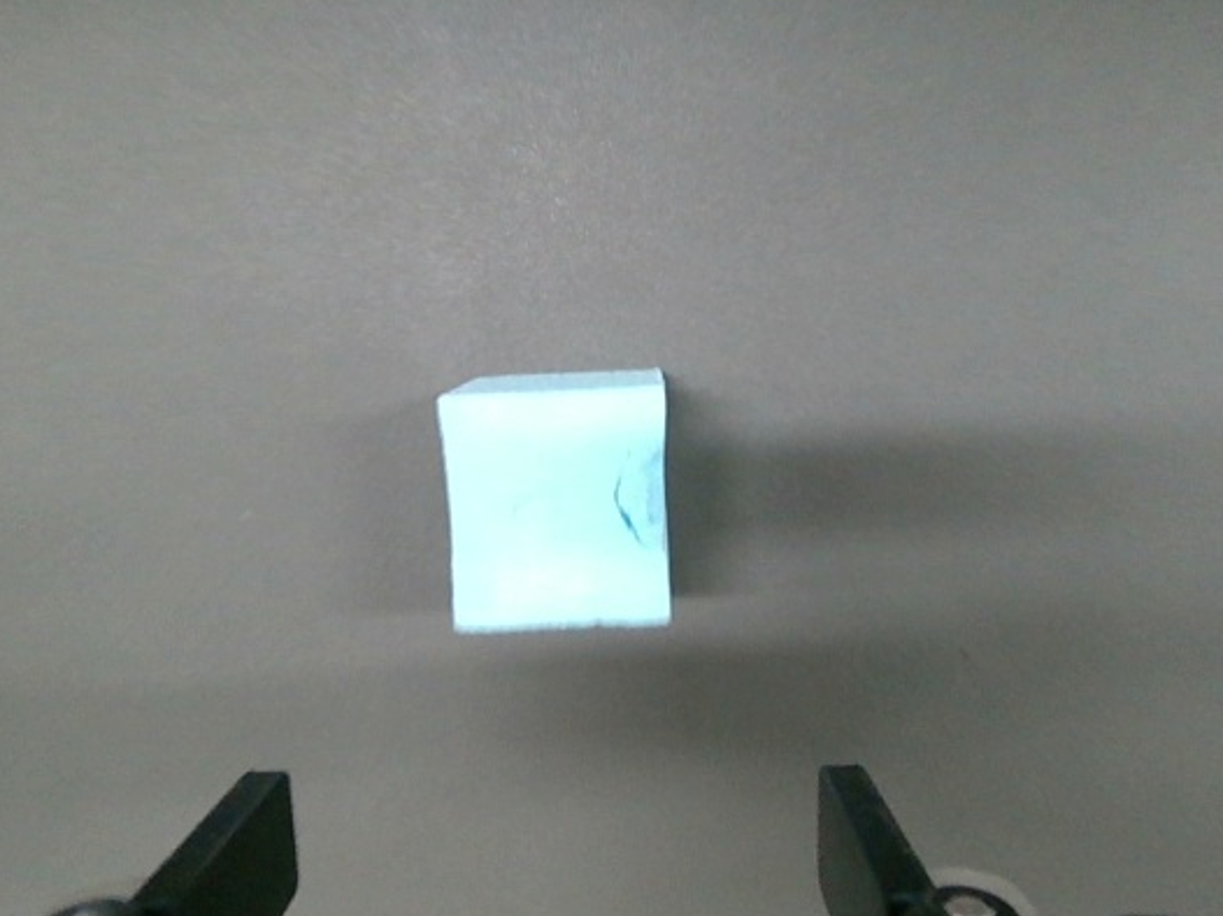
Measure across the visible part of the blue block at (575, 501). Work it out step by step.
Physical size ~ 5.6 cm
Endpoints: (446, 507), (667, 497)
Apparent size = sqrt((667 - 446)**2 + (507 - 497)**2) = 221 px
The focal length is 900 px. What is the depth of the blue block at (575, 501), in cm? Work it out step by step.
Depth = focal length * physical size / apparent size = 900 * 5.6 / 221 = 22.8 cm
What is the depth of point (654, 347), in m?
0.275
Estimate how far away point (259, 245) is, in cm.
27.4
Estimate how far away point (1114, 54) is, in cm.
25.5
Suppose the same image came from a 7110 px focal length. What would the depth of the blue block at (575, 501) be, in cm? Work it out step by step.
Depth = focal length * physical size / apparent size = 7110 * 5.6 / 221 = 180.2 cm
